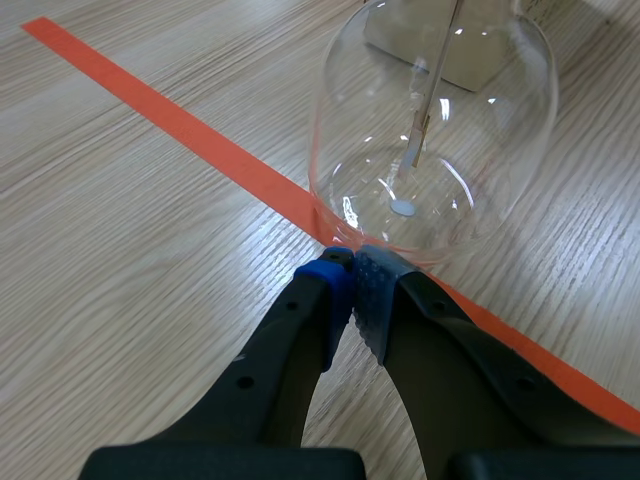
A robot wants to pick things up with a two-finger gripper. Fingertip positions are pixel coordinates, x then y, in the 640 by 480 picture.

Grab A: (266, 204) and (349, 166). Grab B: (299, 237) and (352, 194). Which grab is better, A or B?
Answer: B

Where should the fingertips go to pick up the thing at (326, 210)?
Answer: [[305, 228], [351, 200]]

